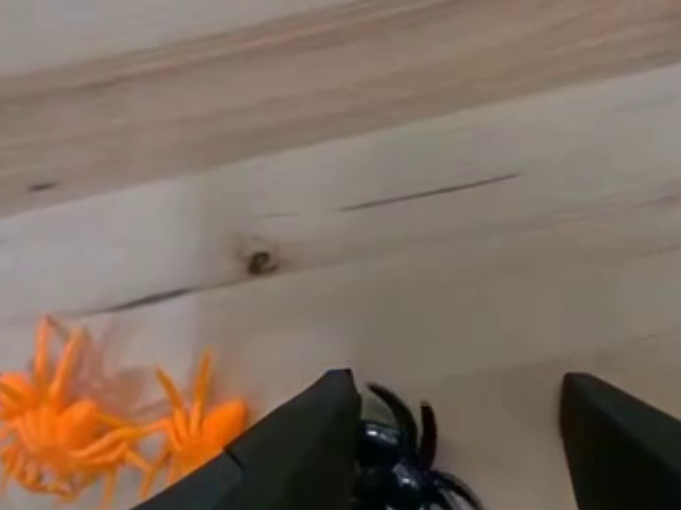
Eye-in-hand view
1. If x increases rightward in the image, is the image x of the orange spiders at (77, 421) minus the image x of the black spider at (404, 487) positive or negative?
negative
2. Starting at the middle of the photo, does the path to the orange spiders at (77, 421) head away from or towards the left border?
towards
